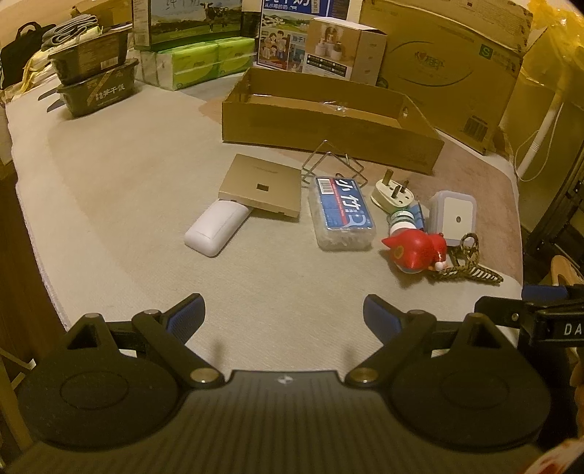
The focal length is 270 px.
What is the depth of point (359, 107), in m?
0.52
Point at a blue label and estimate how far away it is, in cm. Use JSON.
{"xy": [341, 212], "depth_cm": 26.7}
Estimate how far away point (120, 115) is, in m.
0.44
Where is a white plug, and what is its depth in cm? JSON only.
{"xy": [393, 191], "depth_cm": 32.4}
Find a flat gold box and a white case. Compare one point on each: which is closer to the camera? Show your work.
Flat gold box: pixel (261, 187), depth ≈ 29.4 cm
White case: pixel (215, 228), depth ≈ 25.3 cm
Comparison: 25.3 < 29.4
Closer: white case
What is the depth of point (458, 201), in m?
0.28
